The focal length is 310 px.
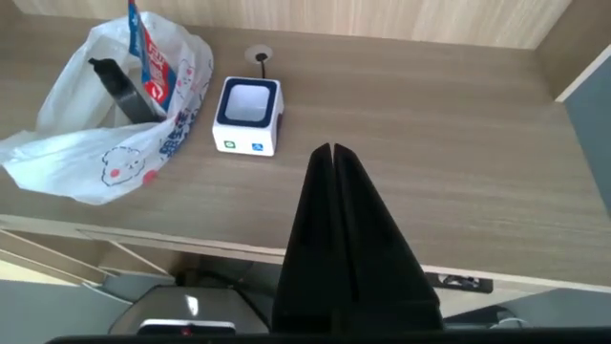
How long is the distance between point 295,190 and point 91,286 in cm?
96.7

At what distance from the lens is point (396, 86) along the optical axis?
23.10 inches

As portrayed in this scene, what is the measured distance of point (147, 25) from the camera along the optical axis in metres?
0.51

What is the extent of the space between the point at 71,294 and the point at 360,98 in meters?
1.12

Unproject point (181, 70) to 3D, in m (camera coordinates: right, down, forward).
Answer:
(-0.202, -0.164, 0.510)

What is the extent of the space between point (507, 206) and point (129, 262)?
1.05m

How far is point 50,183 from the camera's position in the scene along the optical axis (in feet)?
1.36

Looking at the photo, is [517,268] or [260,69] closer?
[517,268]

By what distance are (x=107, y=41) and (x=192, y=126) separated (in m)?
0.21

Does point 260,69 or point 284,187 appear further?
point 260,69

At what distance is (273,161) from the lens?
49.5 centimetres

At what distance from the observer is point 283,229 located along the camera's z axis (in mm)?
437

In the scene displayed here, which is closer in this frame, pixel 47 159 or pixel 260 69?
pixel 47 159

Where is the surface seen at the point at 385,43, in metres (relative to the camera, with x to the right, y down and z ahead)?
(0.165, -0.262, 0.646)

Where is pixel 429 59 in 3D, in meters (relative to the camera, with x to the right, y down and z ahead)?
(0.249, -0.223, 0.628)

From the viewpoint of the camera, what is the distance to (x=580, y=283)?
42.9cm

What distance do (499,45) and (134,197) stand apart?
72.1 cm

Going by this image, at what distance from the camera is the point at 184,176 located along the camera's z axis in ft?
1.58

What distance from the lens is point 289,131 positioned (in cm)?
52.8

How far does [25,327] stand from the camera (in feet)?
3.20

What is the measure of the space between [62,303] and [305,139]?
41.38 inches
